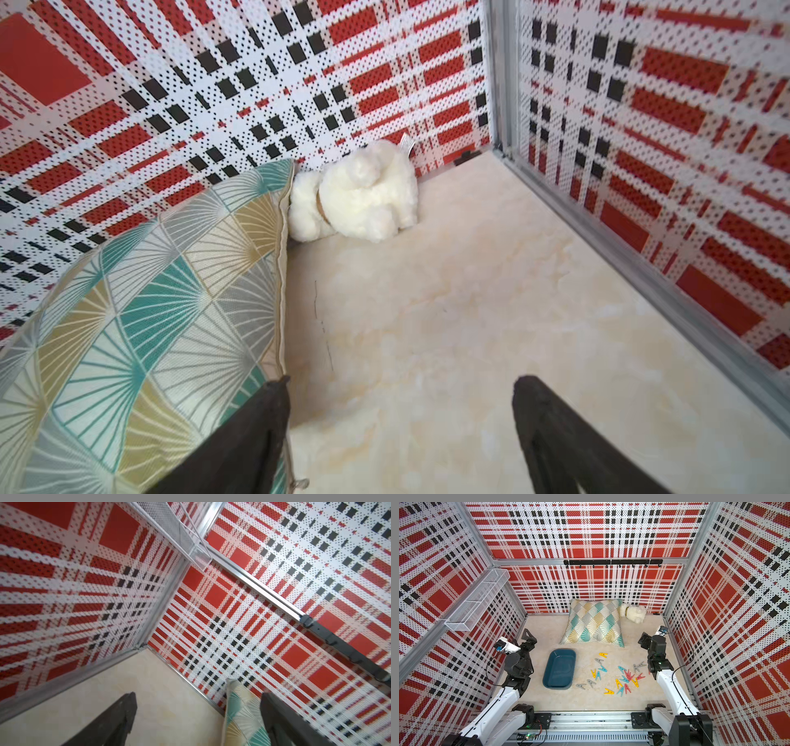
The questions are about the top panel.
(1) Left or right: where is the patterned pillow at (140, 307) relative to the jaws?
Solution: left
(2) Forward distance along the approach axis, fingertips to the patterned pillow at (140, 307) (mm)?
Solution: 143mm
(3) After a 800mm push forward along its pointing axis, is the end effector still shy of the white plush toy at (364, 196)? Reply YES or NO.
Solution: NO
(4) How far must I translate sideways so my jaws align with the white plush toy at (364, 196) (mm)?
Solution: left by 54mm
